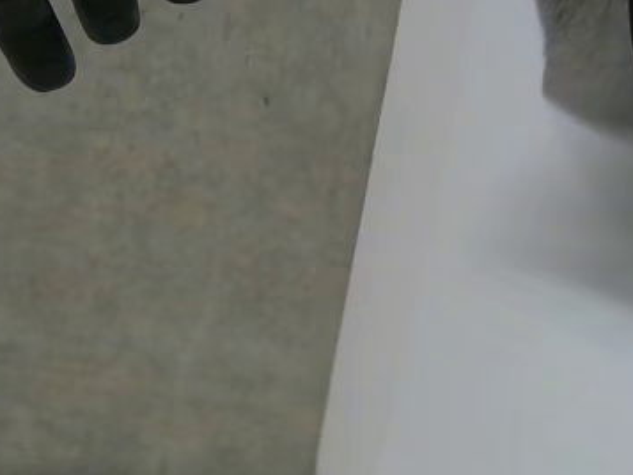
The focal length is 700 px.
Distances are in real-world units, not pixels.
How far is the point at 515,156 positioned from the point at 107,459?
44.4cm

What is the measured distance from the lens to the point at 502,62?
37.8 centimetres

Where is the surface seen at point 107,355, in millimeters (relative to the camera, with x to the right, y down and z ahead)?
(-177, 100, 589)

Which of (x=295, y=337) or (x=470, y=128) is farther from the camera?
(x=295, y=337)

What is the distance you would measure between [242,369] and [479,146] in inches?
12.69

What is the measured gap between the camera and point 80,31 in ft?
1.809

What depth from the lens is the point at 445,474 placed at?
0.368 meters

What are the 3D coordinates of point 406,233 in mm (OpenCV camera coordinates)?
(63, -3, 488)

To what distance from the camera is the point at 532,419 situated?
29.5 cm

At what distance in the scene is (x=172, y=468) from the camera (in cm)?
61.4

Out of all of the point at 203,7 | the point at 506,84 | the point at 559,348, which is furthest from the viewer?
the point at 203,7

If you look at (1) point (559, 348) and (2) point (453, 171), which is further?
(2) point (453, 171)

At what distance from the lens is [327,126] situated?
0.605 metres

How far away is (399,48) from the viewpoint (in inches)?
22.93

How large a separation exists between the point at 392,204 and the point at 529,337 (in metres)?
0.237

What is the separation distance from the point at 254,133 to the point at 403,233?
0.563ft

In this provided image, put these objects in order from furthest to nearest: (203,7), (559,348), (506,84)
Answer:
(203,7) → (506,84) → (559,348)

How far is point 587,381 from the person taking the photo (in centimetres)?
26.3

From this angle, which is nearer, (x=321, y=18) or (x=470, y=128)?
(x=470, y=128)

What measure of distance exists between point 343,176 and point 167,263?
0.169 m

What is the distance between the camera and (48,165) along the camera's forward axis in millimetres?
560

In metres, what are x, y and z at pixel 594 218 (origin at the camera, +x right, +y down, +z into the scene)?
(0.110, -0.007, 0.274)

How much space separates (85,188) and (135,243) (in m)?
0.060
